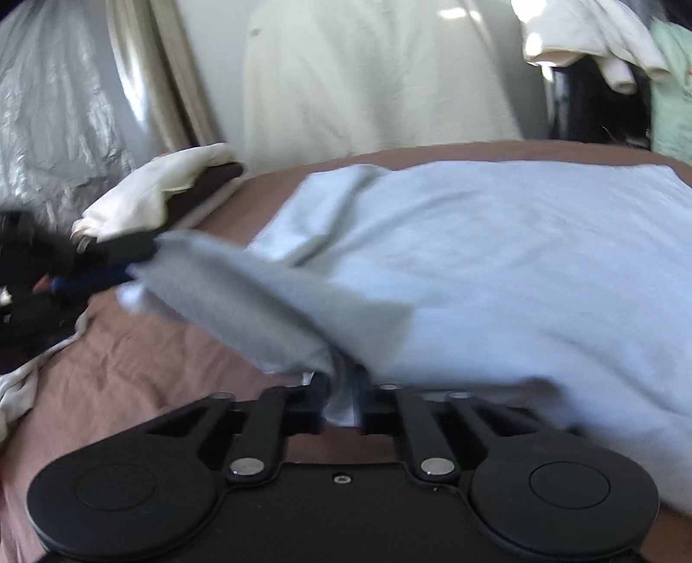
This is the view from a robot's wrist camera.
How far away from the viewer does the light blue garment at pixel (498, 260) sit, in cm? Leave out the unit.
24

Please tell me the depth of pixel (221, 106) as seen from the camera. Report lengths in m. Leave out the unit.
1.19

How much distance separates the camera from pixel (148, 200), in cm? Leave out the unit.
42

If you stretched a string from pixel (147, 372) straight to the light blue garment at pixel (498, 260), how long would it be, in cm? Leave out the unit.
33

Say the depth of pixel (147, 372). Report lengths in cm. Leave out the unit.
26

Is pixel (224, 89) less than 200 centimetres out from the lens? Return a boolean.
True

